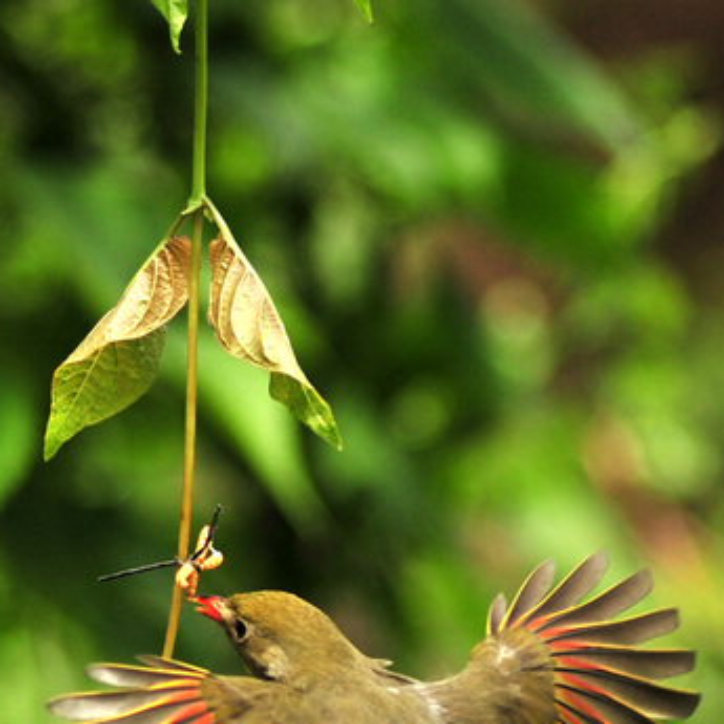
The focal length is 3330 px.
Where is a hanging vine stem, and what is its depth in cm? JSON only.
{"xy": [194, 282], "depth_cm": 87.5}
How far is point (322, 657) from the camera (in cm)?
96.5
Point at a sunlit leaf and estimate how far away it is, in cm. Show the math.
Location: (120, 347)
Edge pixels: (45, 458), (189, 244)
Apparent size = sqrt((189 - 45)^2 + (458 - 244)^2) = 258 px
Real size: about 7.1 cm
Depth = focal length * real size / apparent size = 3330 * 7.1 / 258 = 91.6 cm
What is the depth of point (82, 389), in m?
0.90
